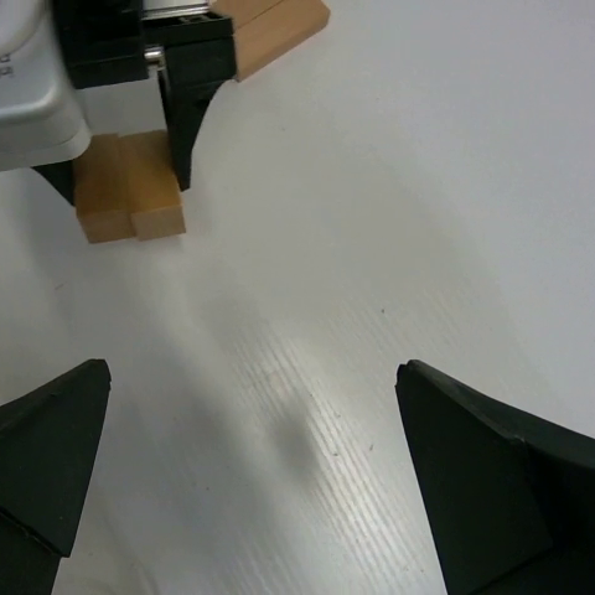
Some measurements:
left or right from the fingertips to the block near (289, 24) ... Right
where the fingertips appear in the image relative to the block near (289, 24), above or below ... Below
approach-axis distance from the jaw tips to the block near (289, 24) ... 25.2cm
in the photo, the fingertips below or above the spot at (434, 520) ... Above
